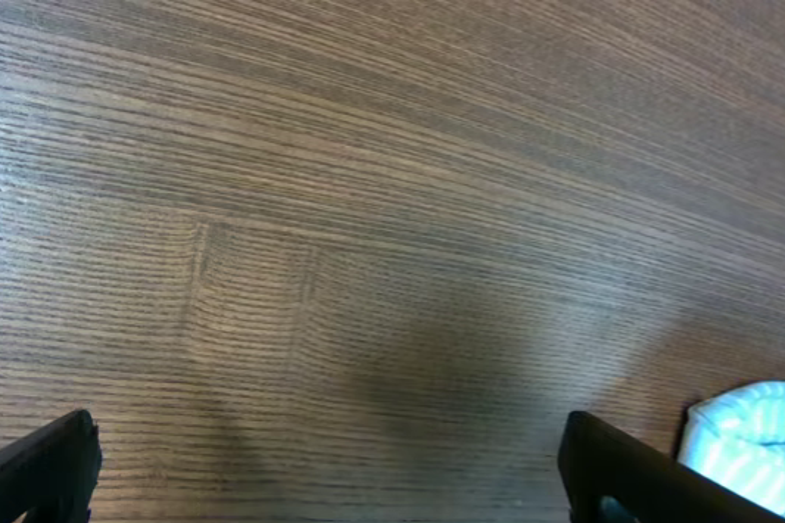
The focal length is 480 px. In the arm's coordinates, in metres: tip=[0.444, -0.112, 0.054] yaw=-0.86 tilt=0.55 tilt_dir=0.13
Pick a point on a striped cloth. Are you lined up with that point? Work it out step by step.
Striped cloth: at (743, 435)
Where the gripper would land: (268, 368)
Gap right in the image ≈ 0.215 m
Gap up in the image ≈ -0.041 m
Image right, in the arm's axes = (cos(yaw), sin(yaw)) = (cos(-0.86), sin(-0.86)) = (0.652, -0.758)
Image up, in the arm's axes = (-sin(yaw), cos(yaw)) = (0.758, 0.652)
Move = gap right × image right + gap up × image up = 0.215 × (0.652, -0.758) + (-0.041) × (0.758, 0.652) = (0.109, -0.190) m
Goal = tip + move = (0.444, -0.112) + (0.109, -0.190) = (0.553, -0.302) m
Length of the move = √(0.109² + (-0.190)²) = 0.219 m
Lined up (within 0.02 m)? 0.219 ≥ 0.02, so no
